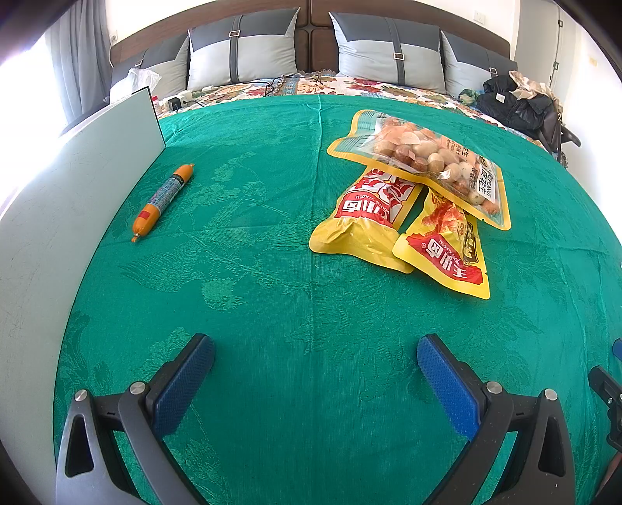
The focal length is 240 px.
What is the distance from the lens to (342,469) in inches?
3.00

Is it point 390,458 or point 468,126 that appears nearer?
point 390,458

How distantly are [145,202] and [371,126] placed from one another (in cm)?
22.4

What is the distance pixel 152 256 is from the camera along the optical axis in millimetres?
146

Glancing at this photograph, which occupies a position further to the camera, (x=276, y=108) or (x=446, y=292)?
(x=276, y=108)

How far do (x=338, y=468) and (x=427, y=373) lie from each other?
0.059 meters

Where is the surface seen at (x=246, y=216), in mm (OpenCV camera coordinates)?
(-49, -36, 166)

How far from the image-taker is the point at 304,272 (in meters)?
0.138

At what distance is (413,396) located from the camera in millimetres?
95

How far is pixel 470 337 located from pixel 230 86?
1170mm

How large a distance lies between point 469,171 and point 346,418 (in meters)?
0.178

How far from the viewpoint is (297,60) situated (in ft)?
2.809

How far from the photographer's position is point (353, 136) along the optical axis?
0.176m

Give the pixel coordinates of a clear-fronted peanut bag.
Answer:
(424,159)

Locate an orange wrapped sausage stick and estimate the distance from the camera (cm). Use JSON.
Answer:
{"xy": [163, 200], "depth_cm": 16.8}

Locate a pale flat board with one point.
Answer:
(78, 187)

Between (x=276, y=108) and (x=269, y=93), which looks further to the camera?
(x=269, y=93)

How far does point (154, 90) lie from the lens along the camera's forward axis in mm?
738

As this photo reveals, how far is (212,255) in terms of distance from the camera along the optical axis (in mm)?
146

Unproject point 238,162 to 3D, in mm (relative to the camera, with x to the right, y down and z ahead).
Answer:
(-76, -103, 214)
